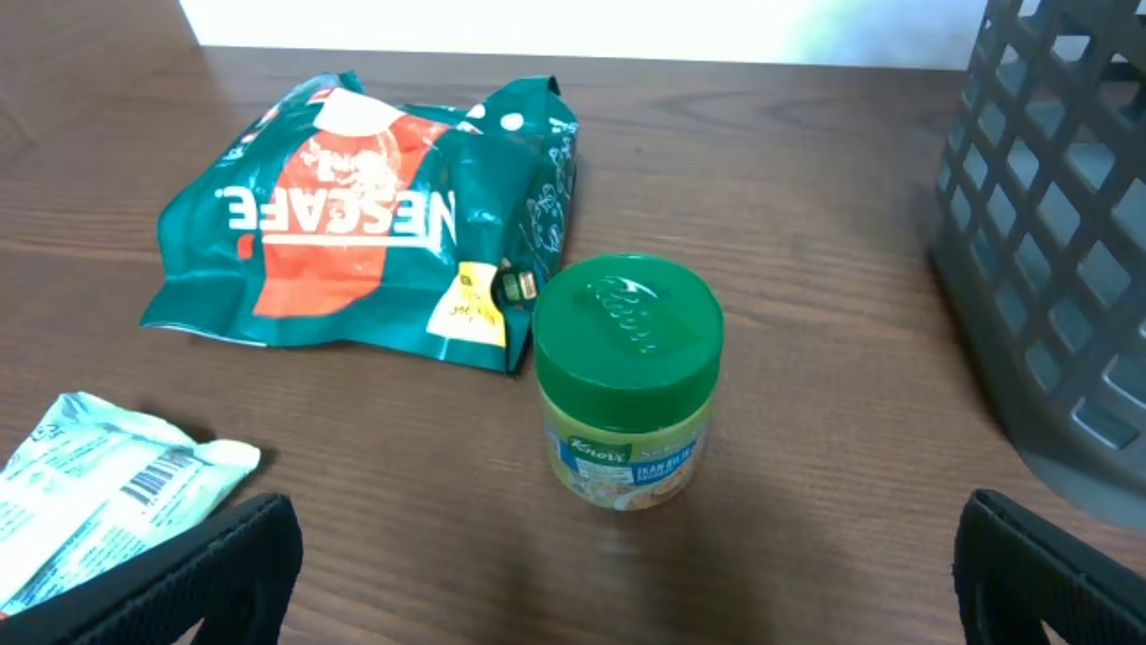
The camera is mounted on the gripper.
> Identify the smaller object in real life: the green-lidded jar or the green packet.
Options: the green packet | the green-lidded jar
the green-lidded jar
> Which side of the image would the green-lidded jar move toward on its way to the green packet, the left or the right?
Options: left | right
left
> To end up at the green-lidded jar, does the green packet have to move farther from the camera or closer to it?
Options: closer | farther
closer
